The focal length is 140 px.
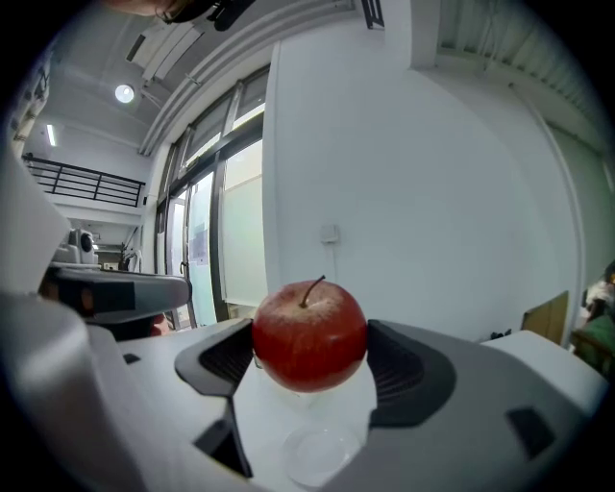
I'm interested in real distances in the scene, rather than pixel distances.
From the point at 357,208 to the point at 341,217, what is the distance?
84mm

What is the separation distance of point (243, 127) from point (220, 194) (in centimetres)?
79.1

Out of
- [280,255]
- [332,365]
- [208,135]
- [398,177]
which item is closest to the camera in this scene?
[332,365]

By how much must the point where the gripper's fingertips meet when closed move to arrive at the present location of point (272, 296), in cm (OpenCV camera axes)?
(-2.2, -1.5, 0.0)

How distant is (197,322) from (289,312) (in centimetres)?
228.3

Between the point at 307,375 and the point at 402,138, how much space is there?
884 millimetres

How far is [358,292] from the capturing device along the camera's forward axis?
0.59 m

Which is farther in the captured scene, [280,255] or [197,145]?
[197,145]

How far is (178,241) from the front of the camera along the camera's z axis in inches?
70.09

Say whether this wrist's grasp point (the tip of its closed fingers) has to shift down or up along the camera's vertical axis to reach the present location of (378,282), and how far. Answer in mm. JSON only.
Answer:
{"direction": "down", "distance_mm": 94}

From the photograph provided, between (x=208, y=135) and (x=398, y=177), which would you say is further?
(x=208, y=135)

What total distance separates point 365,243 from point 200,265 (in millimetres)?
1773

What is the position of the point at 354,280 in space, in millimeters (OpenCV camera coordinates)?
(192, 144, 605)

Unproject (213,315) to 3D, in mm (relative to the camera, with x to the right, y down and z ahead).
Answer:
(-1088, 780, 1382)

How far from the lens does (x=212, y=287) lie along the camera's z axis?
131.2 centimetres

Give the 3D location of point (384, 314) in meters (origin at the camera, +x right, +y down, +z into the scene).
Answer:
(0.319, 0.288, 0.544)

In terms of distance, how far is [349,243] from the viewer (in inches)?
24.48

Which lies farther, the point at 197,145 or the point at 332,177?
the point at 197,145

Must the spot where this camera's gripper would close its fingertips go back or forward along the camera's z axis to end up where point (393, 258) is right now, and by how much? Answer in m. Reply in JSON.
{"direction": "forward", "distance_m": 0.444}

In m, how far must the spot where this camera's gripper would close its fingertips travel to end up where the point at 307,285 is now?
0.02

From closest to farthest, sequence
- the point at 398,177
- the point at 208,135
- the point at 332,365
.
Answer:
the point at 332,365, the point at 398,177, the point at 208,135

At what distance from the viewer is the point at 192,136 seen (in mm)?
2005

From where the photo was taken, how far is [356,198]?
2.026 feet

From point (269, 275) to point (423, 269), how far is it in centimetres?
71.8

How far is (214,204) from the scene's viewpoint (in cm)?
135.9

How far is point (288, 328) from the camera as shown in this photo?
83 millimetres

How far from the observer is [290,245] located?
0.72 meters
